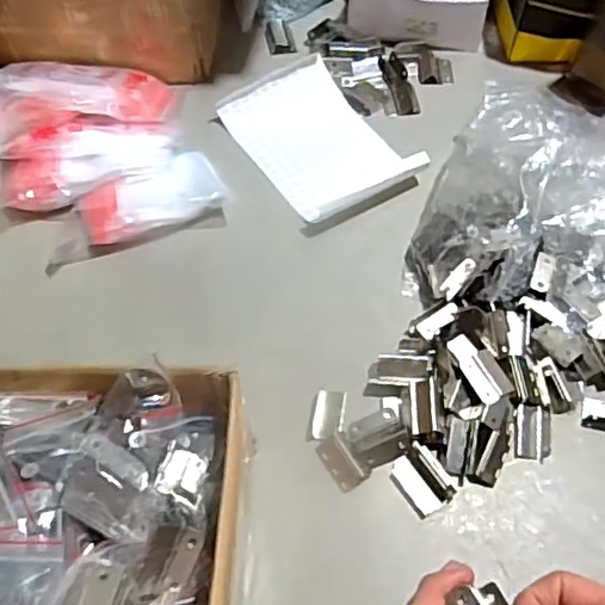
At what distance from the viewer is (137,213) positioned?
2.026ft

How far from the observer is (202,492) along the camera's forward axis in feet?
1.40

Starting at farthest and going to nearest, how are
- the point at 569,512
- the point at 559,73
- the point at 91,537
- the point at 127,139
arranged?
the point at 559,73 > the point at 127,139 > the point at 569,512 > the point at 91,537

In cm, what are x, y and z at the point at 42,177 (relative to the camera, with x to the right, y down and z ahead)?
(-22.5, -11.1, 63.2)

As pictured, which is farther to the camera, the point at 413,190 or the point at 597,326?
the point at 413,190

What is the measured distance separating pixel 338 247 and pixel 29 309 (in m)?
0.26

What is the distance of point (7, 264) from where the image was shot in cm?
61.2

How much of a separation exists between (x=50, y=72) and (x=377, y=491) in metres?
0.47

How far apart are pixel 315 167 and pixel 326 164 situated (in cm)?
1.1

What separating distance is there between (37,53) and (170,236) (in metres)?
0.24

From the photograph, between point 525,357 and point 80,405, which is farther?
point 525,357

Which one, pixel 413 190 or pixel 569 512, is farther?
pixel 413 190

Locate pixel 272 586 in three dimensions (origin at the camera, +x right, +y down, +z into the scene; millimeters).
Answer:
(-19, 197, 495)

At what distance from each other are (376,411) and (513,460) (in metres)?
0.11

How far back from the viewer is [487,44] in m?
0.79

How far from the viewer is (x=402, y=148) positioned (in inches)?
27.24

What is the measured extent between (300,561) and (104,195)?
1.149 ft

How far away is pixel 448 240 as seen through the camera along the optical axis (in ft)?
1.93

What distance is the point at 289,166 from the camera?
68.4 centimetres

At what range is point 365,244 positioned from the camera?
632 mm

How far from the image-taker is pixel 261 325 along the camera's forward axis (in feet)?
1.92

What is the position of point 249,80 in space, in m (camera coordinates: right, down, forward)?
(-0.053, -0.234, 0.731)

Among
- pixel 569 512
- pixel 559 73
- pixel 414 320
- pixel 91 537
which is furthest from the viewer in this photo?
pixel 559 73
